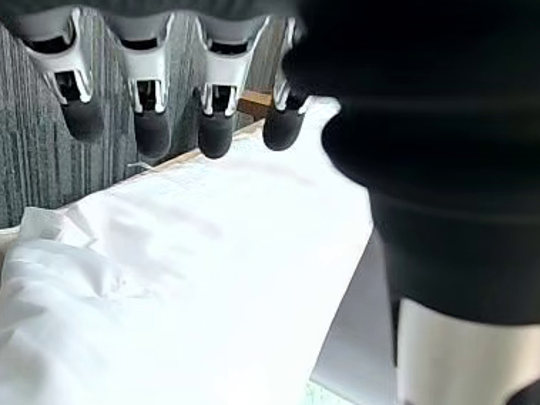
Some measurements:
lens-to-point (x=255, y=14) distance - 8.5 centimetres
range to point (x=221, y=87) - 15.9 centimetres
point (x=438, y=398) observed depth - 7.0 centimetres
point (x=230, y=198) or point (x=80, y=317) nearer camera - point (x=80, y=317)
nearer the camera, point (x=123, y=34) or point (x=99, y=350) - point (x=123, y=34)
